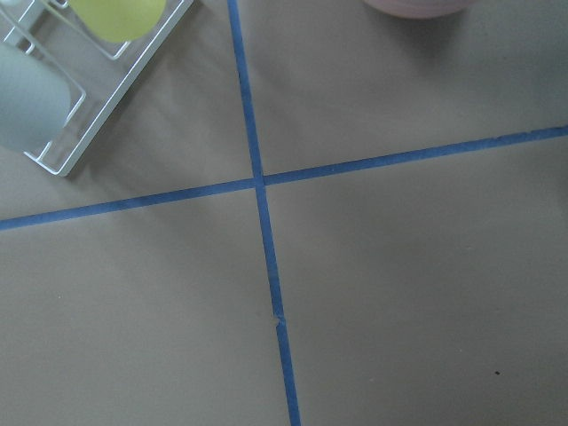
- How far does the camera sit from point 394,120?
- 41.8 centimeters
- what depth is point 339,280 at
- 40.7 centimeters
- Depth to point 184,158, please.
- 41.5 centimeters
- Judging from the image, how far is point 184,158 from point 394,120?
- 21.6 centimeters
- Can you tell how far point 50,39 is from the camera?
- 42.0 centimeters
